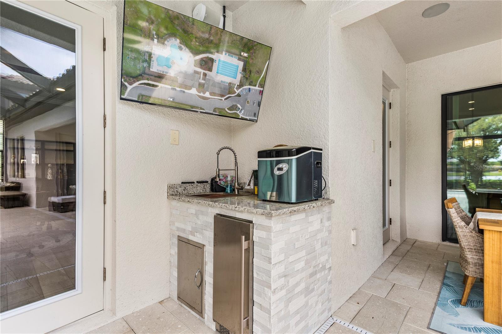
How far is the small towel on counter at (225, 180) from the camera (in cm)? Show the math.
Edge pixels: (218, 180), (235, 180)
Actual size ≈ 16.8 cm
Apparent size = 235 - 218 = 17 px
Focal length ≈ 250 px
Depth = focal length × actual size / apparent size = 250 × 16.8 / 17 = 247.1 cm
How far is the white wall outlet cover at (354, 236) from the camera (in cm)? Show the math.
Edge pixels: (354, 229), (354, 245)
Actual size ≈ 14.4 cm
Apparent size = 245 - 229 = 16 px
Depth = focal length × actual size / apparent size = 250 × 14.4 / 16 = 225.0 cm
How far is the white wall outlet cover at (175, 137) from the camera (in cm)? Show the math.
Edge pixels: (174, 129), (174, 145)
Actual size ≈ 13.1 cm
Apparent size = 145 - 129 = 16 px
Depth = focal length × actual size / apparent size = 250 × 13.1 / 16 = 204.7 cm
